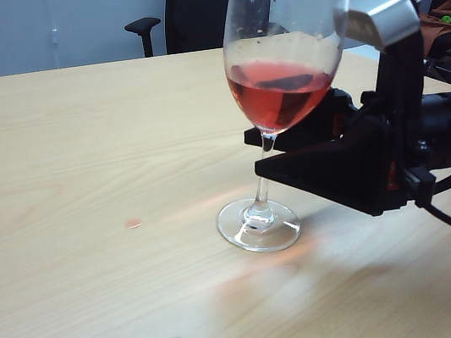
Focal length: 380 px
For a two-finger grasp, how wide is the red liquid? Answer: 0.053m
